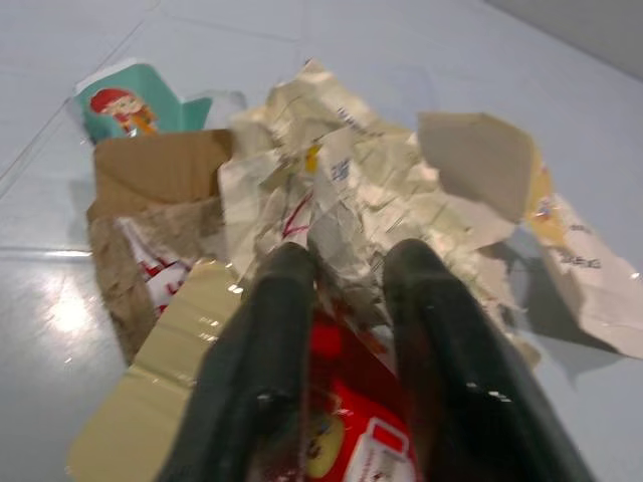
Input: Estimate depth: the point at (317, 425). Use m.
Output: 0.108 metres
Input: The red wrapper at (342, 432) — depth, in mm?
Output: 108 millimetres
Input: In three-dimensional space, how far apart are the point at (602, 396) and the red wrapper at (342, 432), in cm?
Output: 12.6 centimetres
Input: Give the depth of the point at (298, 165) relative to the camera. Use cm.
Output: 15.0 centimetres
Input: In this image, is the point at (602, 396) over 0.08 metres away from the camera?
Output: Yes
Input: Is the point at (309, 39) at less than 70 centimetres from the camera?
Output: Yes
